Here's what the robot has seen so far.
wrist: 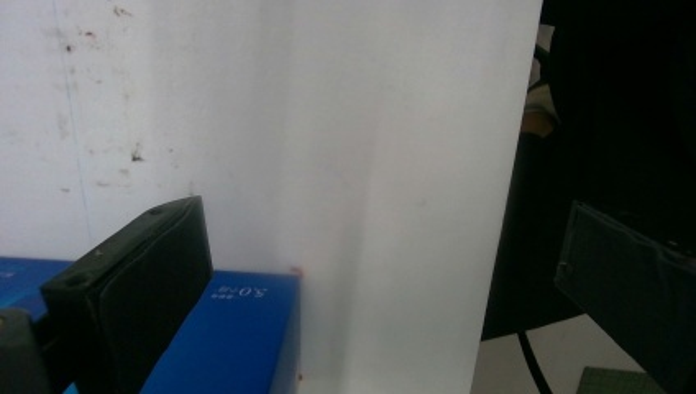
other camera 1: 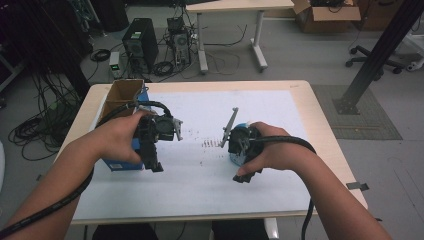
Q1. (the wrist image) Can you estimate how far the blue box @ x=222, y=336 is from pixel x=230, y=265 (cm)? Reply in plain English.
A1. Somewhere around 7.9 cm.

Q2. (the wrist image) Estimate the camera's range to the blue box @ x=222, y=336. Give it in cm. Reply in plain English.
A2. The camera is 18.9 cm from the blue box @ x=222, y=336.

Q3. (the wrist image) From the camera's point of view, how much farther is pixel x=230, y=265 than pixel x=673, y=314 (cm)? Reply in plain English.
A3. 19.9 cm.

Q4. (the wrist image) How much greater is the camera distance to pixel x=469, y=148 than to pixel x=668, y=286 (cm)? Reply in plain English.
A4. My estimate is 17.7 cm.

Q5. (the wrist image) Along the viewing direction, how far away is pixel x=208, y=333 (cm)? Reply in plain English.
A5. Close to 19.1 cm.

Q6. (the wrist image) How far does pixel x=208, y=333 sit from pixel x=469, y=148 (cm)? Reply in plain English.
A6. approx 19.6 cm

